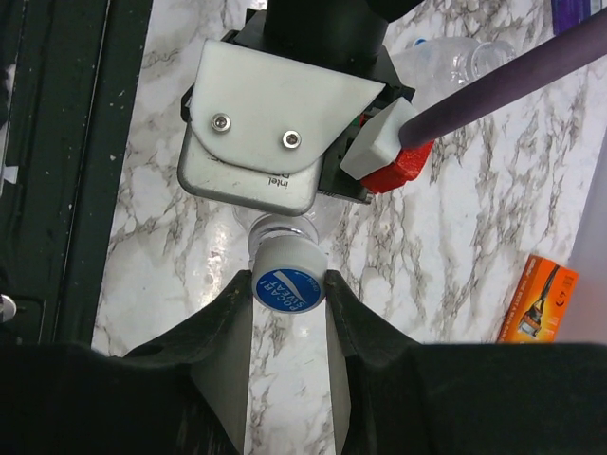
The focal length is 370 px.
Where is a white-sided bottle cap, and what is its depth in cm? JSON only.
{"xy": [289, 269], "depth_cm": 13.4}
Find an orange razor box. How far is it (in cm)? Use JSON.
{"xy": [546, 284], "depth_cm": 59.4}
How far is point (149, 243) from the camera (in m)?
0.396
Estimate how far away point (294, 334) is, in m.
0.472
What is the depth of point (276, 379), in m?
0.473
